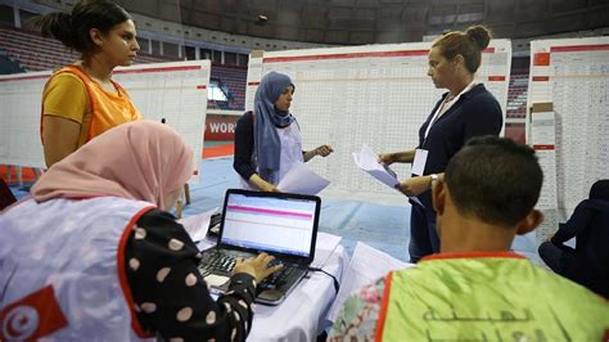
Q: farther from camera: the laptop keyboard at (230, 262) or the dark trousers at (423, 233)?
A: the dark trousers
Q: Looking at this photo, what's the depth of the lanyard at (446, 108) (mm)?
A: about 2061mm
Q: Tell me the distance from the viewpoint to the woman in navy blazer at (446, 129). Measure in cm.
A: about 197.6cm
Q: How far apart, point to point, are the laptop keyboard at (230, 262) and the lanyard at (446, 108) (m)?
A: about 1.264m
